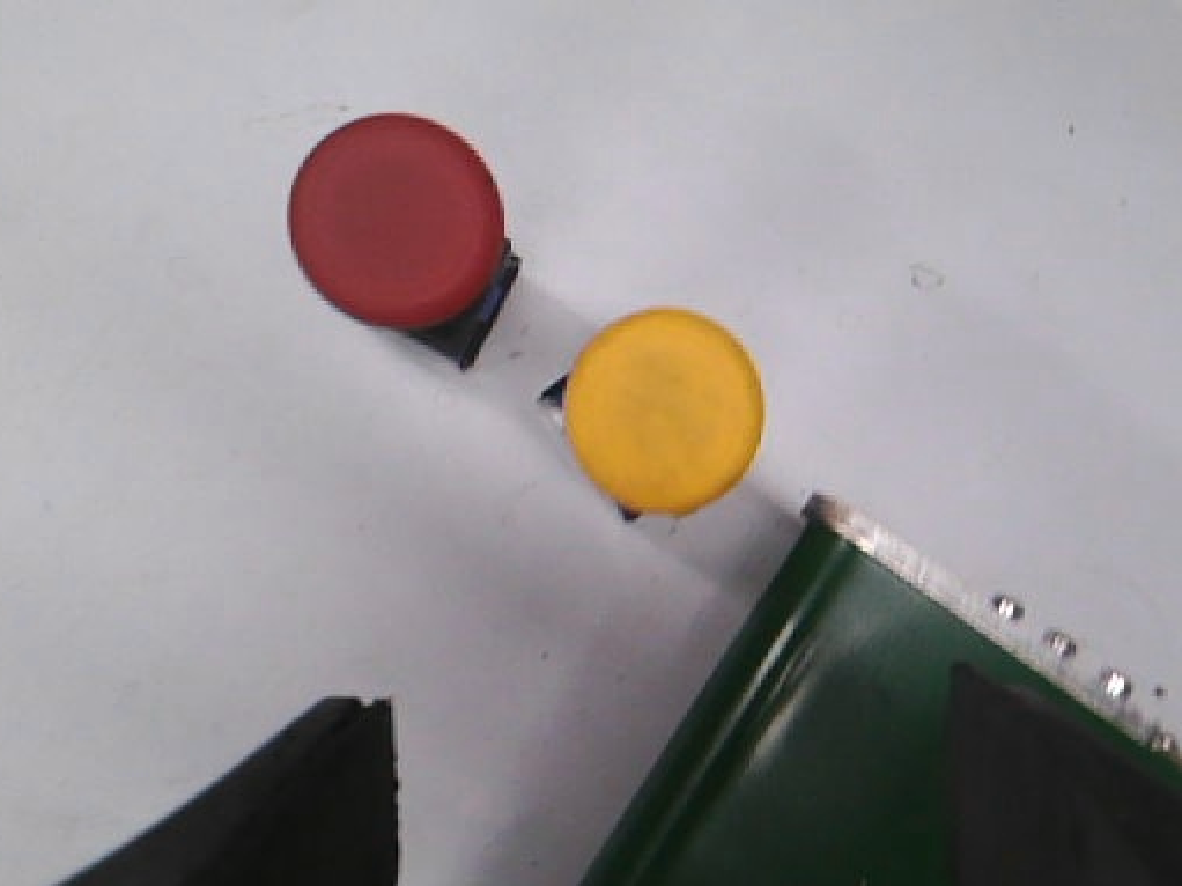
From which side should air be blown at the red button @ [394, 202] to move it toward the photo's middle, right or left?
left
Would the test x < width / 2 evaluate to true for the red button @ [394, 202]?
yes
